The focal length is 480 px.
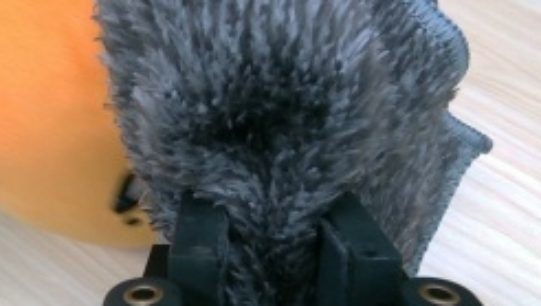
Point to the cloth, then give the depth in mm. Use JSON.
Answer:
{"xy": [275, 64], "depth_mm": 85}

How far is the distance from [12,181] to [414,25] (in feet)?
0.40

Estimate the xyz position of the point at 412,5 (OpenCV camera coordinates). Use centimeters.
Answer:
(2.8, -2.9, 10.2)

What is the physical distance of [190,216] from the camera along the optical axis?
0.09m

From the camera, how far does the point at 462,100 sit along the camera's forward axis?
0.27m

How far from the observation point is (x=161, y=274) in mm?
84

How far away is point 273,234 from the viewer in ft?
0.30

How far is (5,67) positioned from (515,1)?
289 mm

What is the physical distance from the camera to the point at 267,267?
0.299 ft

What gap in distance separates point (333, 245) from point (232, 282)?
0.068 feet

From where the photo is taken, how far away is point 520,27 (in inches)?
11.69

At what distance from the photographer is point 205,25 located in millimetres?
83

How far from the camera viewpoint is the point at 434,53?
106 millimetres

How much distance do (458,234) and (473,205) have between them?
0.059ft

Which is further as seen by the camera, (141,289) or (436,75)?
(436,75)

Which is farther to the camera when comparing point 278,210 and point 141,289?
point 278,210

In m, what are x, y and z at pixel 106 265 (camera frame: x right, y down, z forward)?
(-0.076, 0.052, 0.212)

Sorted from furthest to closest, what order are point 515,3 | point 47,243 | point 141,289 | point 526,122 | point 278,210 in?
point 515,3 > point 526,122 > point 47,243 > point 278,210 > point 141,289
